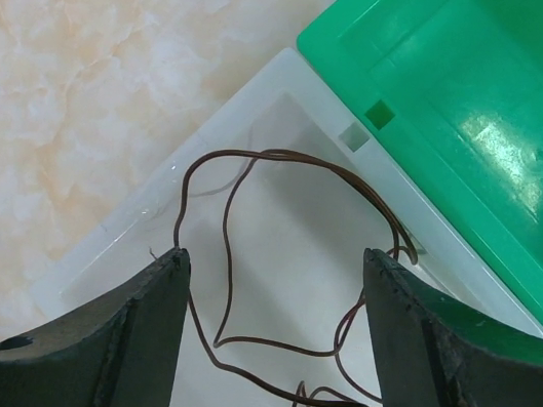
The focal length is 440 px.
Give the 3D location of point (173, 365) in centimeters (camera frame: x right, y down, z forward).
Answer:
(-2.8, 4.7, 12.8)

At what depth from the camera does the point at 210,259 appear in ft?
0.719

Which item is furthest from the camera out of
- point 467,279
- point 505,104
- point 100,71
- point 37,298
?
point 100,71

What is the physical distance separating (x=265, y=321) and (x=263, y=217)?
0.166 ft

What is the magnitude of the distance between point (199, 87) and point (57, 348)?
0.172 metres

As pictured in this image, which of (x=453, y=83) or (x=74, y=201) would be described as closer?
(x=453, y=83)

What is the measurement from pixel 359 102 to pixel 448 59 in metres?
0.095

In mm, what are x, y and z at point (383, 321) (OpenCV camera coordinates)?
(30, 32, 121)

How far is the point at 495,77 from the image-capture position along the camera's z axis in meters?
0.198

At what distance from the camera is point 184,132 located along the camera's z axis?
222 mm

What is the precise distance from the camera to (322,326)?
0.697 feet

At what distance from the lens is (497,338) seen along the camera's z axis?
0.248 ft

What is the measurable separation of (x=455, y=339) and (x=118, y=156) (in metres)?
0.194

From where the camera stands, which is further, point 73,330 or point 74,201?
point 74,201

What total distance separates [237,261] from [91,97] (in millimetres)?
114

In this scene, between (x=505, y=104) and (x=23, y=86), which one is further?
(x=23, y=86)

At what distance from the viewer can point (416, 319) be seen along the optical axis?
0.091 m

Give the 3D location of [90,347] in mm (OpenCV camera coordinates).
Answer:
(-30, 24, 73)

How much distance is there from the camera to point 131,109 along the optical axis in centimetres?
22.6

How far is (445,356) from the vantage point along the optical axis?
2.98 inches

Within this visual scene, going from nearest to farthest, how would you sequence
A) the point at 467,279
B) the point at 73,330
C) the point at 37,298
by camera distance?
the point at 73,330 → the point at 467,279 → the point at 37,298

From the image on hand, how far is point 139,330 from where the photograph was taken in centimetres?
9.6

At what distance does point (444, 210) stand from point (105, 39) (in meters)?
0.190
